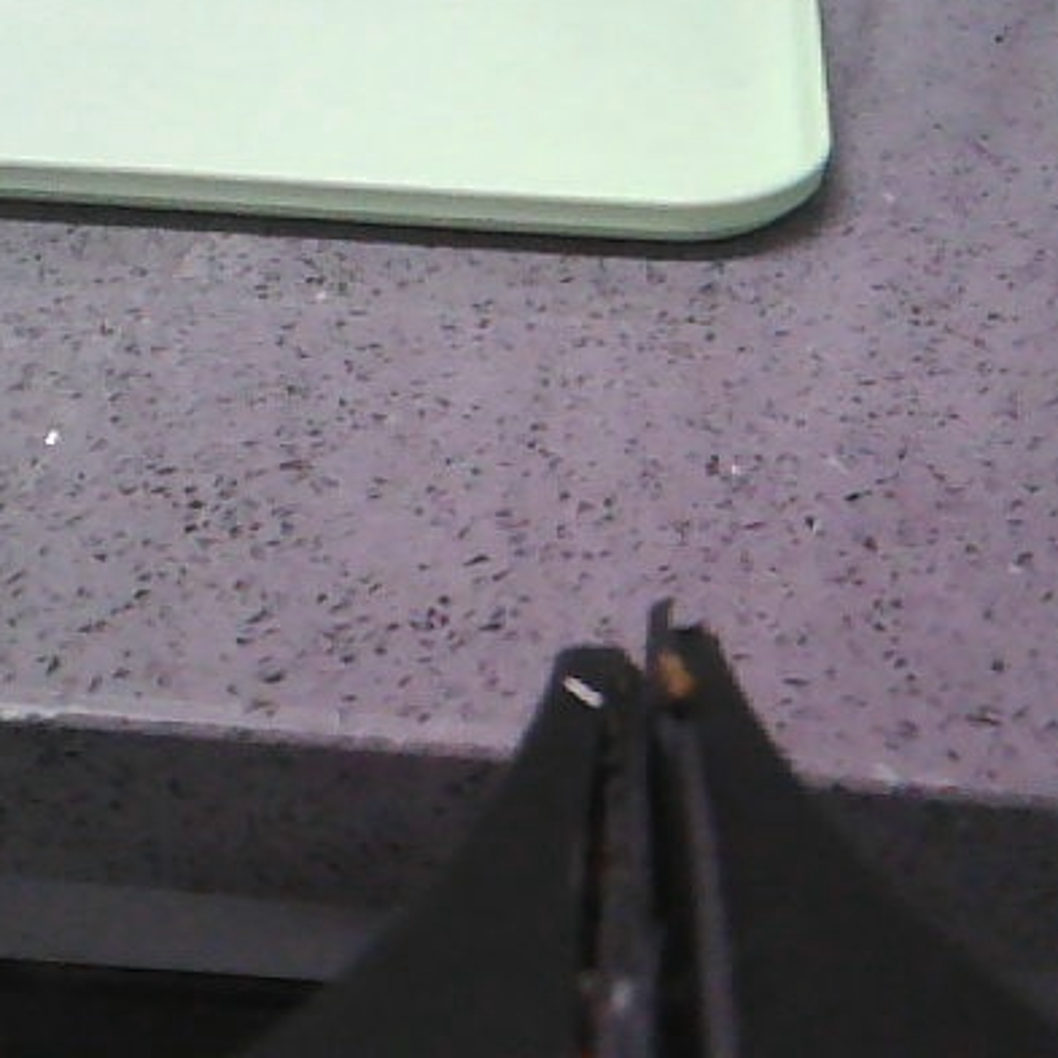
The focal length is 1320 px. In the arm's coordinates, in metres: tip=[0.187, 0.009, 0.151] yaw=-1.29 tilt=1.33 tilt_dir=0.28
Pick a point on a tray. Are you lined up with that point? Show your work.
Tray: at (526, 41)
Spot straight below the gripper: (654, 1049)
Error right in the image ≈ -0.030 m
Error up in the image ≈ 0.281 m
Image right, in the arm's axes = (cos(yaw), sin(yaw)) = (cos(-1.29), sin(-1.29)) = (0.277, -0.961)
Image up, in the arm's axes = (-sin(yaw), cos(yaw)) = (0.961, 0.277)
Move = error right × image right + error up × image up = -0.030 × (0.277, -0.961) + 0.281 × (0.961, 0.277) = (0.262, 0.107) m
Target = tip + move = (0.187, 0.009) + (0.262, 0.107) = (0.449, 0.116) m
Length of the move = √(0.262² + 0.107²) = 0.283 m
Lined up (within 0.02 m)? 0.283 ≥ 0.02, so no
